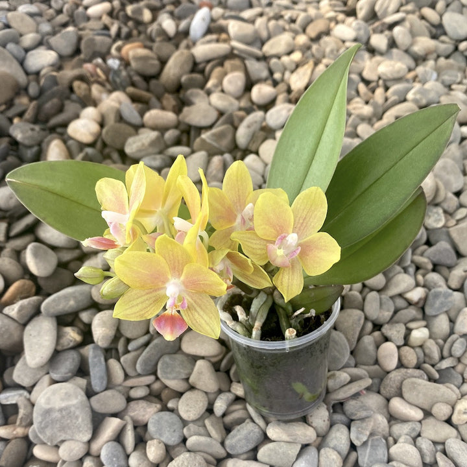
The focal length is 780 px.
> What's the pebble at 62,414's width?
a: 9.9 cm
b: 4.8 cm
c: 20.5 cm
b
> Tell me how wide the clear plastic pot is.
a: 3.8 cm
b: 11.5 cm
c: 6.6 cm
c
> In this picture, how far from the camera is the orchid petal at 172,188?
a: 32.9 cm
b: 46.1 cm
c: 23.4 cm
b
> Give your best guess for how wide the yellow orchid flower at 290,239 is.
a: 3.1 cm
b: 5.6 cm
b
